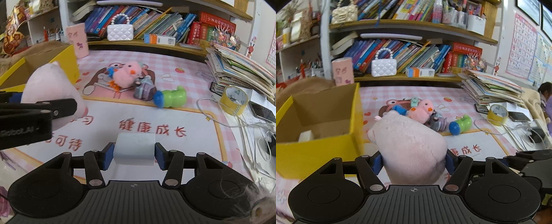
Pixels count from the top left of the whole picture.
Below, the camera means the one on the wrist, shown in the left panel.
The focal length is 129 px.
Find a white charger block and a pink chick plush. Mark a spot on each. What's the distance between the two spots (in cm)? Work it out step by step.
White charger block: at (134, 148), depth ≈ 13.0 cm
Pink chick plush: at (128, 73), depth ≈ 29.5 cm
Gap in the image plane ≈ 13.3 cm
Depth gap = 29.5 − 13.0 = 16.5 cm
Straight-line distance = √(gap in the image plane² + depth gap²) = √(13.3² + 16.5²) = 21.2 cm
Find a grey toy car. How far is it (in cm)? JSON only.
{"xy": [143, 90], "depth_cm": 29.7}
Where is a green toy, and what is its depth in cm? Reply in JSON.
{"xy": [172, 98], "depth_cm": 27.3}
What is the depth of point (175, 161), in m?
0.077
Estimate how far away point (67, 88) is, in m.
0.132
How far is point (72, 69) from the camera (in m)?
0.339
